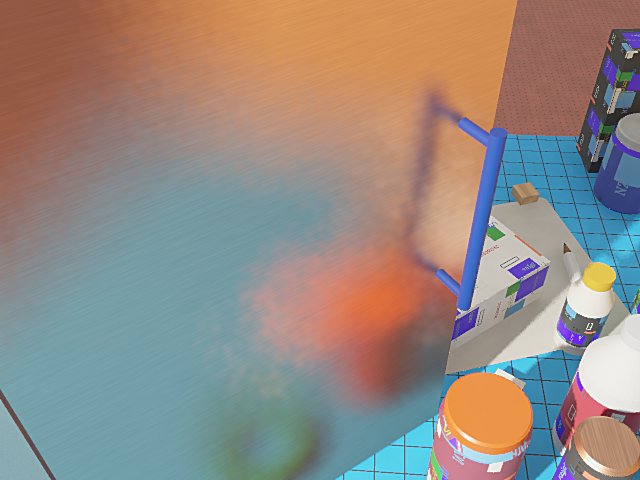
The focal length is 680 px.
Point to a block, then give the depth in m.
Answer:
(525, 193), 0.937 m

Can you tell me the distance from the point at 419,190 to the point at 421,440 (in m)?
0.337

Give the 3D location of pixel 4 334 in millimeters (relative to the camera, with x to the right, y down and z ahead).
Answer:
(-153, 46, 328)

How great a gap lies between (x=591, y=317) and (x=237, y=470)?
405mm

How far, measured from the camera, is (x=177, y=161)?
32.4cm

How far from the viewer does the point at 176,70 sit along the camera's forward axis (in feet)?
0.968

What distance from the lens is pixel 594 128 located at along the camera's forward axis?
961 mm

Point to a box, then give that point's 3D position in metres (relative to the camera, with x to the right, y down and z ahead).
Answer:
(611, 96), at (0.389, -0.191, 0.903)

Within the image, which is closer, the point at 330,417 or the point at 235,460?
the point at 235,460

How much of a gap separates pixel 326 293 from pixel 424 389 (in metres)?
0.237

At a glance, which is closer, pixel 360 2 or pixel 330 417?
pixel 360 2

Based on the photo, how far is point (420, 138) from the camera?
1.371ft

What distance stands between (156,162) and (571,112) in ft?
7.129

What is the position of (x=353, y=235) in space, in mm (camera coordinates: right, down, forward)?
(22, -3, 439)

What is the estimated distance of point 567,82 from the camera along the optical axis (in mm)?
2384

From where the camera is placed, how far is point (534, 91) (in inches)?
92.38

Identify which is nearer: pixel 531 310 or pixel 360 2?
pixel 360 2

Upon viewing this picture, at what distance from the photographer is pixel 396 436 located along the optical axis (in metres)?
0.679

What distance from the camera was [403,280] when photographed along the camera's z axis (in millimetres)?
507
